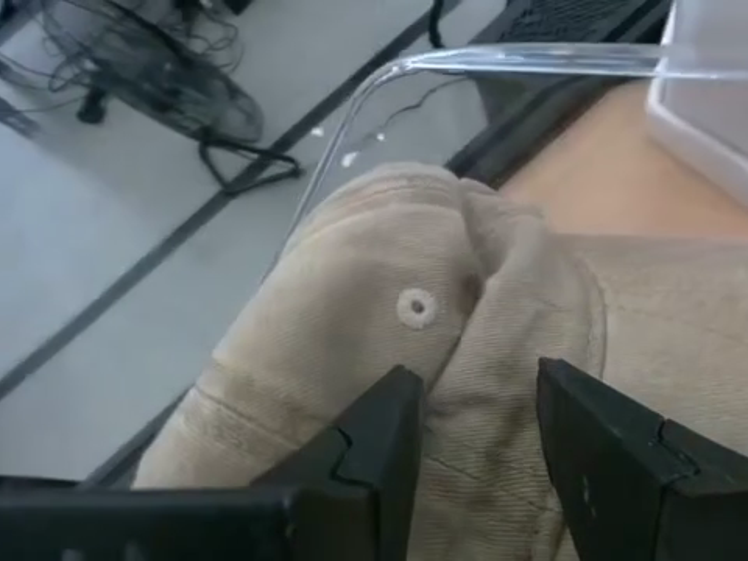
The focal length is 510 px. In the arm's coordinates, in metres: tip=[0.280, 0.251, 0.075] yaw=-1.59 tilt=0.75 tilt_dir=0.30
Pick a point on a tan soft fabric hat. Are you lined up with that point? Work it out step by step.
Tan soft fabric hat: at (460, 320)
Where the gripper would land, going straight down: (479, 377)
Error right in the picture ≈ -0.004 m
Error up in the picture ≈ 0.014 m
Picture right, in the arm's axes = (cos(yaw), sin(yaw)) = (cos(-1.59), sin(-1.59)) = (-0.019, -1.000)
Picture up, in the arm's axes = (-sin(yaw), cos(yaw)) = (1.000, -0.019)
Move = error right × picture right + error up × picture up = -0.004 × (-0.019, -1.000) + 0.014 × (1.000, -0.019) = (0.014, 0.004) m
New position = tip + move = (0.280, 0.251) + (0.014, 0.004) = (0.294, 0.255) m
Length of the move = √(0.014² + 0.004²) = 0.015 m
Lined up (within 0.02 m)? 0.015 < 0.02, so yes
